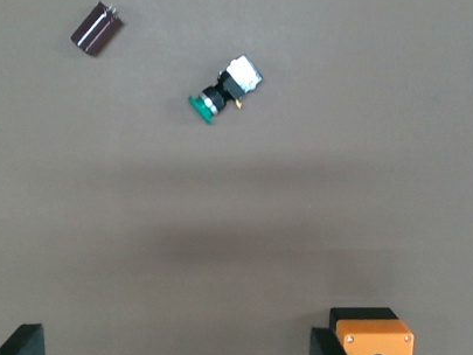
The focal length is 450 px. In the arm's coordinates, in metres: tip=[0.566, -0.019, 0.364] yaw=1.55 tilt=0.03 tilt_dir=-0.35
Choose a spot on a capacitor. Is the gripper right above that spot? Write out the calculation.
Capacitor: at (97, 29)
Spot straight below the gripper: (201, 178)
Error right in the picture ≈ -0.105 m
Error up in the picture ≈ 0.165 m
Picture right, in the arm's axes = (cos(yaw), sin(yaw)) = (cos(1.55), sin(1.55)) = (0.021, 1.000)
Picture up, in the arm's axes = (-sin(yaw), cos(yaw)) = (-1.000, 0.021)
Move = error right × picture right + error up × picture up = -0.105 × (0.021, 1.000) + 0.165 × (-1.000, 0.021) = (-0.167, -0.102) m
New position = tip + move = (0.566, -0.019) + (-0.167, -0.102) = (0.399, -0.121) m
Length of the move = √((-0.167)² + (-0.102)²) = 0.196 m
Lined up (within 0.02 m)? 0.196 ≥ 0.02, so no
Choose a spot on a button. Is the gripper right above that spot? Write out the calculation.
Button: at (225, 89)
Spot straight below the gripper: (201, 178)
Error right in the picture ≈ 0.029 m
Error up in the picture ≈ 0.101 m
Picture right, in the arm's axes = (cos(yaw), sin(yaw)) = (cos(1.55), sin(1.55)) = (0.021, 1.000)
Picture up, in the arm's axes = (-sin(yaw), cos(yaw)) = (-1.000, 0.021)
Move = error right × picture right + error up × picture up = 0.029 × (0.021, 1.000) + 0.101 × (-1.000, 0.021) = (-0.100, 0.031) m
New position = tip + move = (0.566, -0.019) + (-0.100, 0.031) = (0.466, 0.012) m
Length of the move = √((-0.100)² + 0.031²) = 0.105 m
Lined up (within 0.02 m)? 0.105 ≥ 0.02, so no
